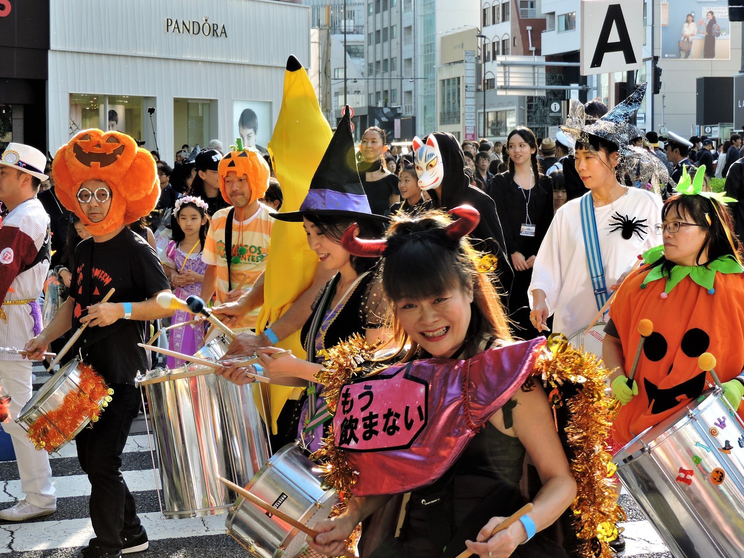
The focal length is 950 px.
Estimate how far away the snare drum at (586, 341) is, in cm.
505.9
